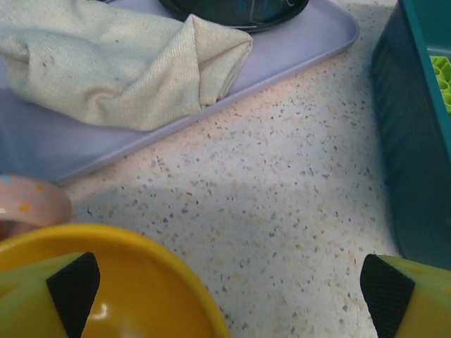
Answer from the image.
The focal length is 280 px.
> The cloth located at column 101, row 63 sideways from the fingers: how far? (in cm) Reply in plain English.
Laterally, the cloth lies away from the gripper tips by 8.7 cm to the left.
> left or right of the gripper, the yellow bowl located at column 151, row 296? Reply in plain English.
In this image, the yellow bowl sits on the gripper's left.
> What lateral and vertical jog brings the TCP onto the line toward the grey tray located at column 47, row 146? (in cm) Reply in plain English.
The horizontal and vertical correction to target the grey tray is 11.9 cm to the left and 0.6 cm up.
